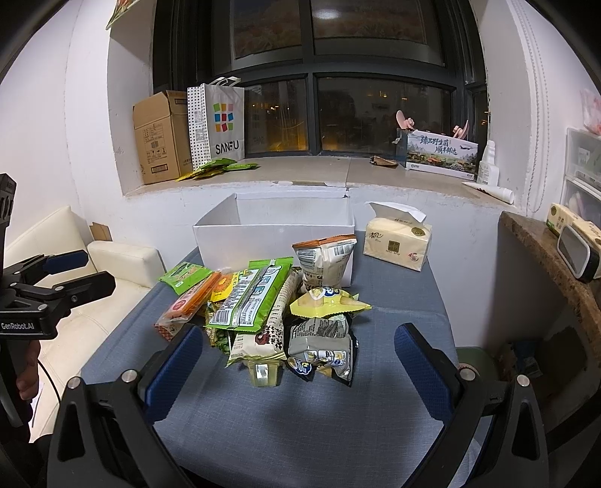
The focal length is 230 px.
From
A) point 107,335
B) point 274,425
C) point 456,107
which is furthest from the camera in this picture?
point 456,107

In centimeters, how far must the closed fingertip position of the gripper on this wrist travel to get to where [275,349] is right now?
12.1

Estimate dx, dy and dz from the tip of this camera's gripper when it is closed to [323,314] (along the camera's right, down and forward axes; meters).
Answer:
(0.032, 0.030, 0.144)

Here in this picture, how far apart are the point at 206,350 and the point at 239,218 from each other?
376 mm

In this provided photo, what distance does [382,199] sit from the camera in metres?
0.538

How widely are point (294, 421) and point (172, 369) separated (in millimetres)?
197

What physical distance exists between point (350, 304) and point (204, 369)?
0.211 metres

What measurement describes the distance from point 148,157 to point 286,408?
3.384 ft

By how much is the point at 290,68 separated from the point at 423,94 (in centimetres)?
62.2

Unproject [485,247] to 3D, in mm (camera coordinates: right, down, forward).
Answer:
(552, -33, 507)

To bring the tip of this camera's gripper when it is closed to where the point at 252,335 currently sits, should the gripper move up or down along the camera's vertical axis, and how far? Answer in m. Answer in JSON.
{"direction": "down", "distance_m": 0.049}

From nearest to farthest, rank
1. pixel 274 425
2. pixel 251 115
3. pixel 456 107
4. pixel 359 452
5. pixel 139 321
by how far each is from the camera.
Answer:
1. pixel 359 452
2. pixel 274 425
3. pixel 139 321
4. pixel 456 107
5. pixel 251 115

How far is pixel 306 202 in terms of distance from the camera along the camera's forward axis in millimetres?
535

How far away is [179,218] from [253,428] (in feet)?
2.383

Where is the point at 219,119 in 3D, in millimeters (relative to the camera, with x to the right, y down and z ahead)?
(-337, -619, 842)

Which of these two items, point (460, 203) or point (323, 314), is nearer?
point (323, 314)

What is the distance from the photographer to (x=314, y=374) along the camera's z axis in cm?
25.8

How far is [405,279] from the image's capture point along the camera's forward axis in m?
0.408

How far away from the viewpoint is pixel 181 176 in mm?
820

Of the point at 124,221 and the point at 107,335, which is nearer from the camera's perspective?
the point at 107,335

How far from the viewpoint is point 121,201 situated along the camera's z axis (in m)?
0.775

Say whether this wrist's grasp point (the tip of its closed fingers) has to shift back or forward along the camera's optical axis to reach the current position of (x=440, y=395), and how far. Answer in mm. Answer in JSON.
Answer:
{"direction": "back", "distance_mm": 70}

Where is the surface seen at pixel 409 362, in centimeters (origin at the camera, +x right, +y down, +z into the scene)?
(5.1, 4.6, 8.8)

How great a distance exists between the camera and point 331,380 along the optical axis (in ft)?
0.832

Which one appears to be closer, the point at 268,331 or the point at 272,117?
the point at 268,331

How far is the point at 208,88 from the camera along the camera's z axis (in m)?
0.698

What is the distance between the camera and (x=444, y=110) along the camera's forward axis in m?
0.739
